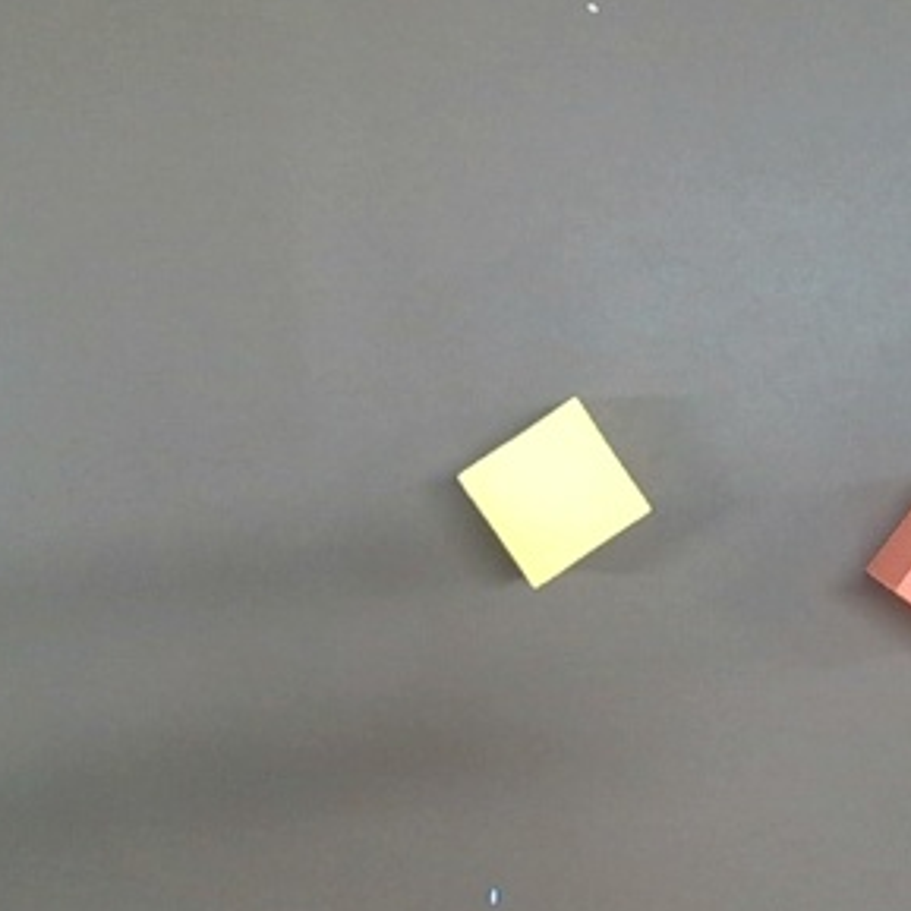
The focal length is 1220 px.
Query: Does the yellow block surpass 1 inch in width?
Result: Yes
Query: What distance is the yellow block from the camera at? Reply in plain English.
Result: 20.8 inches or so.
